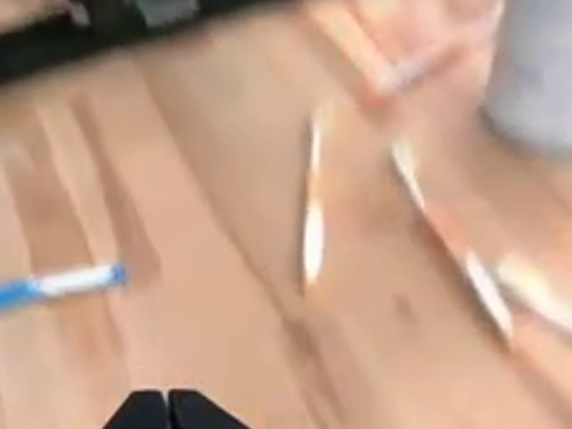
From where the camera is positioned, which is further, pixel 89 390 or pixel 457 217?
pixel 457 217

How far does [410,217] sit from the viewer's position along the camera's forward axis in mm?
598

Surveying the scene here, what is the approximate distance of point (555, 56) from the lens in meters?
0.588

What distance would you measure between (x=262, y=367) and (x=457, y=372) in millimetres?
113

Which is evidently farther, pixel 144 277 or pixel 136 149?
pixel 136 149

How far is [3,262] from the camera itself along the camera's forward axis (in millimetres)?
569

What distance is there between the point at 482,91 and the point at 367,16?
140 millimetres

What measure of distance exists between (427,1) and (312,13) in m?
0.099

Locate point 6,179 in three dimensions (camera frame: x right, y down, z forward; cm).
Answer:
(-22.3, -3.0, 63.2)

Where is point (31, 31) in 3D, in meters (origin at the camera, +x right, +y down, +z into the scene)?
(-0.234, -0.170, 0.742)

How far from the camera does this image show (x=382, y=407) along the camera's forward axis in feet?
1.602

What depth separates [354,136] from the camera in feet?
2.156

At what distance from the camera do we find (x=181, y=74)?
2.377 feet

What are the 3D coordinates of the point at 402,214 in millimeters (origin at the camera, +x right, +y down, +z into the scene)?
(76, 1, 598)

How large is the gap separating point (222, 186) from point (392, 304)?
16.0 cm

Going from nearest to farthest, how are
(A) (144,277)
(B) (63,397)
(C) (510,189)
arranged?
(B) (63,397)
(A) (144,277)
(C) (510,189)

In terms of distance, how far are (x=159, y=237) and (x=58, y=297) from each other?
0.086 metres

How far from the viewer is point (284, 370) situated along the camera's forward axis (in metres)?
0.506

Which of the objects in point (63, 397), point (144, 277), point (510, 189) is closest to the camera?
point (63, 397)

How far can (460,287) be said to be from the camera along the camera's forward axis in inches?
21.72

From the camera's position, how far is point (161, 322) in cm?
53.0

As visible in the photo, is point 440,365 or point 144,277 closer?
point 440,365

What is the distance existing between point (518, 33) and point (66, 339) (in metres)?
0.362
